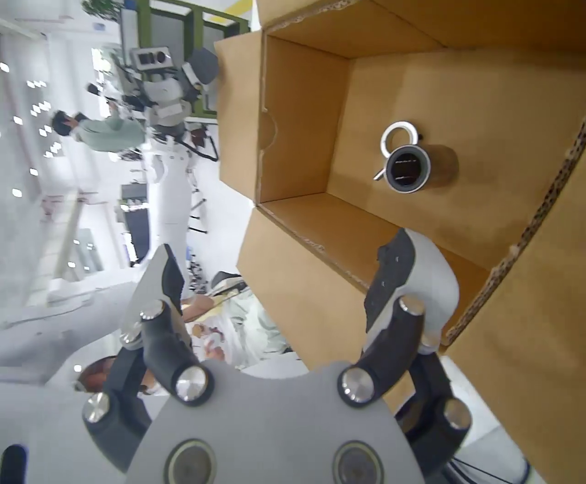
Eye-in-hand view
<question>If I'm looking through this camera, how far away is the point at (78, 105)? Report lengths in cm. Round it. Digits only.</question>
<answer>442</answer>
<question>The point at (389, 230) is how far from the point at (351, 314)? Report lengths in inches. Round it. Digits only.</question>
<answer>6</answer>
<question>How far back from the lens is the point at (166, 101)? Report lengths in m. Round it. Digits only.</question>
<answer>0.32</answer>
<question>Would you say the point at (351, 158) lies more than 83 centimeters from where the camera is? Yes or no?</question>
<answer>no</answer>
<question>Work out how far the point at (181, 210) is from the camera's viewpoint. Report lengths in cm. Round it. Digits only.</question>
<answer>47</answer>
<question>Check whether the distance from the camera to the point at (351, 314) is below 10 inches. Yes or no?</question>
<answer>yes</answer>
